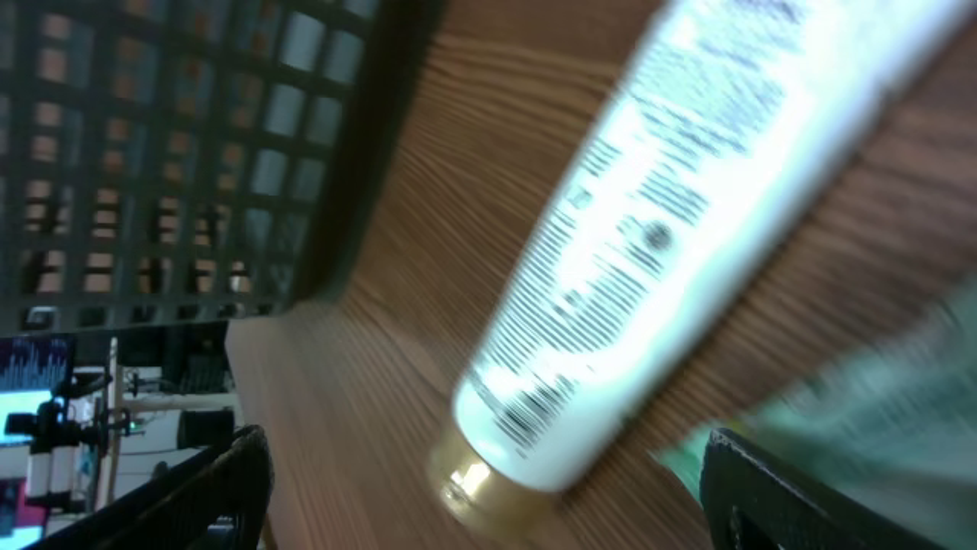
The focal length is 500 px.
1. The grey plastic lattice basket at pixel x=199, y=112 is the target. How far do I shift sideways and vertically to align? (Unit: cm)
left by 14.1 cm, up by 4.3 cm
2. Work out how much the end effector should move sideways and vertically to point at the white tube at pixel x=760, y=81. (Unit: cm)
right by 6.9 cm, up by 6.4 cm
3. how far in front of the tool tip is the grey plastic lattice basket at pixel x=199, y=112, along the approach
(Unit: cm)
approximately 17.9 cm
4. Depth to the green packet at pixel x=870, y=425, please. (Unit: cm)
approximately 11.7 cm
